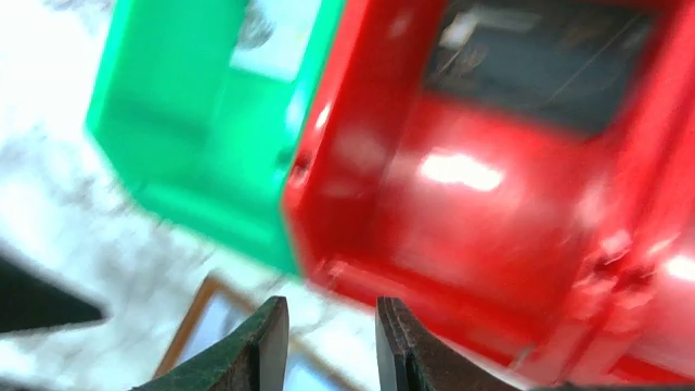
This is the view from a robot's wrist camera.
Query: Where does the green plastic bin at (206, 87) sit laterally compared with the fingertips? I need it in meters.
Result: 0.081 meters left
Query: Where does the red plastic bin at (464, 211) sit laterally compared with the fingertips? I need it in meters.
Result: 0.063 meters right
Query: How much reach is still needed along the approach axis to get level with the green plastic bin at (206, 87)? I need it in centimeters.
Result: 17.4 centimeters
